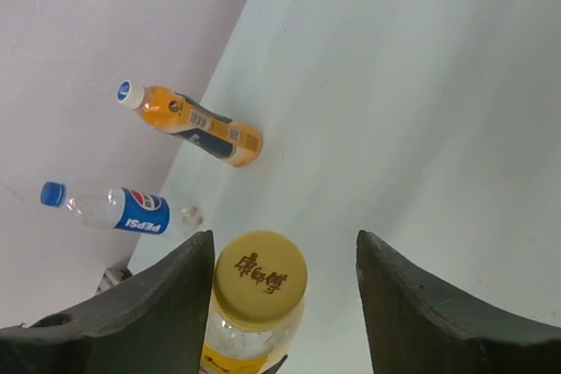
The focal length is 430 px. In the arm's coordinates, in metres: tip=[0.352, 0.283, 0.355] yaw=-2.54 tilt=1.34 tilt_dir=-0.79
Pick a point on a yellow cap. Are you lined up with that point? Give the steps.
Yellow cap: at (259, 284)
Going straight down, the gripper lands at: (284, 240)
Gap right in the picture ≈ -0.002 m
Gap up in the picture ≈ -0.017 m
Picture right, in the arm's axes = (cos(yaw), sin(yaw)) = (cos(-2.54), sin(-2.54)) = (-0.824, -0.566)
Picture up, in the arm's axes = (-sin(yaw), cos(yaw)) = (0.566, -0.824)
Move = gap right * picture right + gap up * picture up = -0.002 * (-0.824, -0.566) + (-0.017) * (0.566, -0.824) = (-0.008, 0.015) m
Goal = tip + move = (0.352, 0.283) + (-0.008, 0.015) = (0.344, 0.298) m
Distance to move = sqrt((-0.008)^2 + 0.015^2) = 0.017 m
Lined up (within 0.02 m)? 0.017 < 0.02, so yes
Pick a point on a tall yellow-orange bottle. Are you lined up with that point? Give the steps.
Tall yellow-orange bottle: at (170, 112)
Going straight down, the gripper lands at: (284, 240)
Gap right in the picture ≈ -0.297 m
Gap up in the picture ≈ 0.248 m
Picture right, in the arm's axes = (cos(yaw), sin(yaw)) = (cos(-2.54), sin(-2.54)) = (-0.824, -0.566)
Picture up, in the arm's axes = (-sin(yaw), cos(yaw)) = (0.566, -0.824)
Move = gap right * picture right + gap up * picture up = -0.297 * (-0.824, -0.566) + 0.248 * (0.566, -0.824) = (0.385, -0.036) m
Goal = tip + move = (0.352, 0.283) + (0.385, -0.036) = (0.737, 0.247) m
Distance to move = sqrt(0.385^2 + (-0.036)^2) = 0.387 m
Lined up (within 0.02 m)? 0.387 >= 0.02, so no
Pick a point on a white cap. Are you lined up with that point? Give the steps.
White cap: at (131, 93)
Going straight down, the gripper lands at: (284, 240)
Gap right in the picture ≈ -0.308 m
Gap up in the picture ≈ 0.254 m
Picture right, in the arm's axes = (cos(yaw), sin(yaw)) = (cos(-2.54), sin(-2.54)) = (-0.824, -0.566)
Picture up, in the arm's axes = (-sin(yaw), cos(yaw)) = (0.566, -0.824)
Move = gap right * picture right + gap up * picture up = -0.308 * (-0.824, -0.566) + 0.254 * (0.566, -0.824) = (0.398, -0.035) m
Goal = tip + move = (0.352, 0.283) + (0.398, -0.035) = (0.750, 0.248) m
Distance to move = sqrt(0.398^2 + (-0.035)^2) = 0.400 m
Lined up (within 0.02 m)? 0.400 >= 0.02, so no
